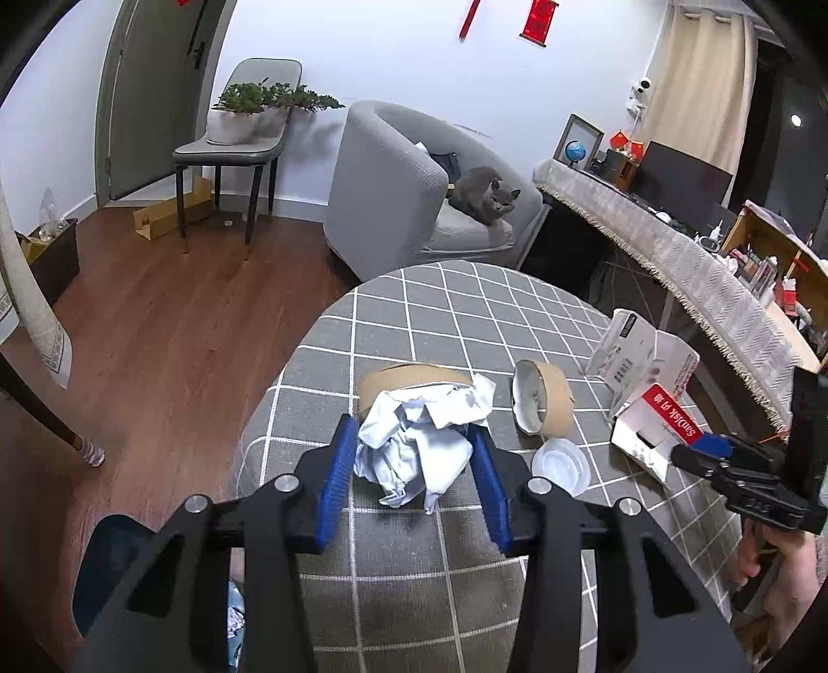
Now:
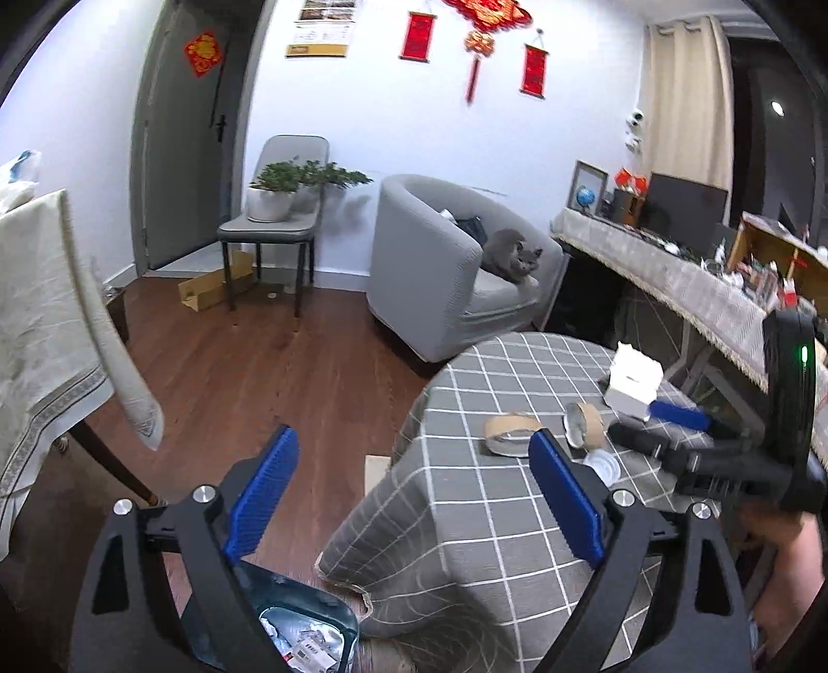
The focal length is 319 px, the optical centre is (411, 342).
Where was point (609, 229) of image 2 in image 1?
[597, 185]
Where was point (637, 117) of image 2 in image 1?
[644, 85]
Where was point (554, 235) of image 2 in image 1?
[536, 185]
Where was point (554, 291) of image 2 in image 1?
[529, 241]
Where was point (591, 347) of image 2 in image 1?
[564, 294]
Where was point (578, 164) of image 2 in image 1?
[573, 118]
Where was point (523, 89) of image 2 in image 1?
[524, 34]
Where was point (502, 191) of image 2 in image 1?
[485, 132]
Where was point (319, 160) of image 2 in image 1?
[289, 83]
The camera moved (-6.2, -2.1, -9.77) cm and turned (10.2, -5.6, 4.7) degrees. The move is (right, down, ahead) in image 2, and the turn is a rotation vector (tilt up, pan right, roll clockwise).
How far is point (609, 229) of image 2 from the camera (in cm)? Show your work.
In image 1: (597, 185)
Lens distortion: too large to triangulate
Depth ≈ 116.8 cm
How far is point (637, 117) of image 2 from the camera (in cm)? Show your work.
In image 1: (644, 85)
Lens distortion: too large to triangulate
Depth ≈ 115.7 cm
